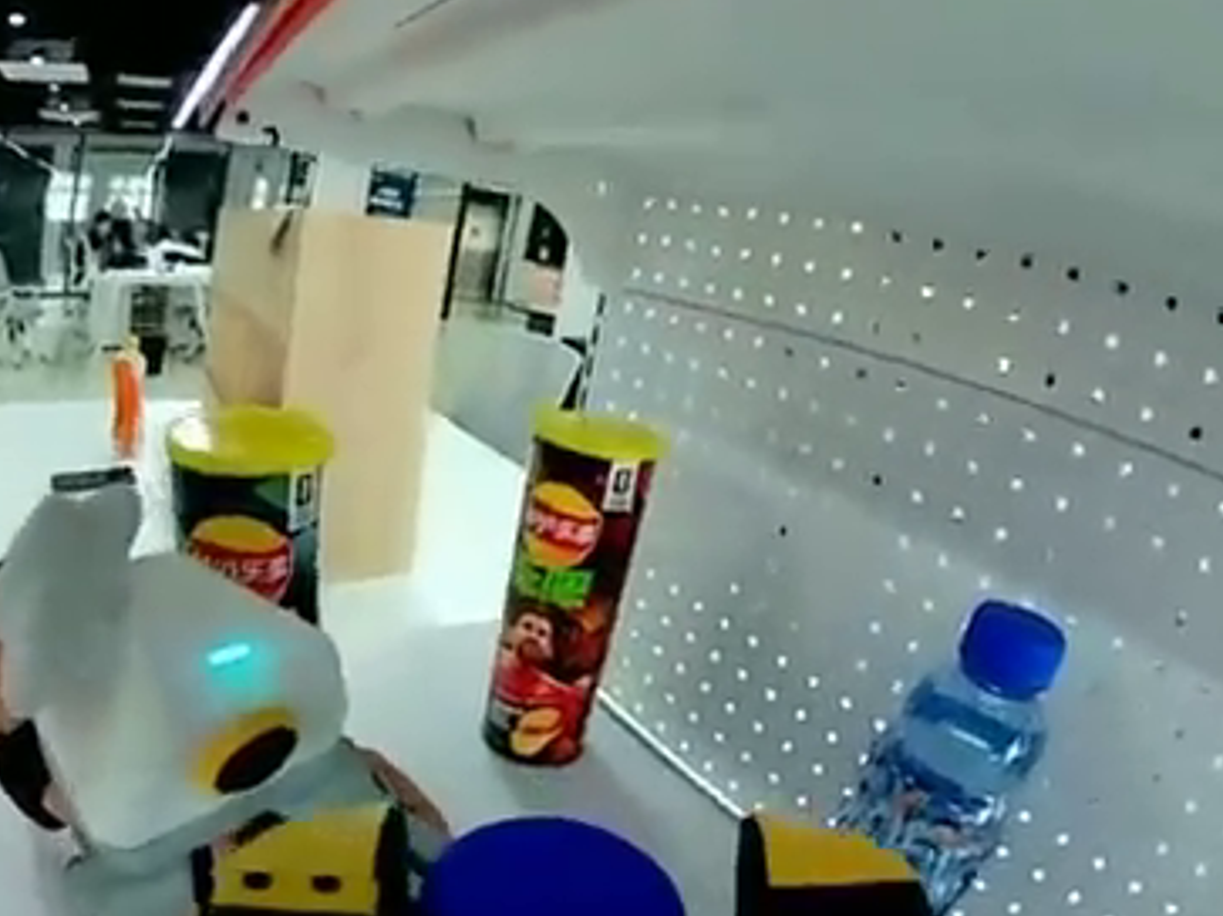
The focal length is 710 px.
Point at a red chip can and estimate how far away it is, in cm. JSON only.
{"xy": [591, 473], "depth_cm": 35.3}
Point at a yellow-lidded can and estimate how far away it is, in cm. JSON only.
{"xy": [244, 463], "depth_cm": 23.7}
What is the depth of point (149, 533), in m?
0.894
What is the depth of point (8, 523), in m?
0.812
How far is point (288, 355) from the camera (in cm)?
77.6
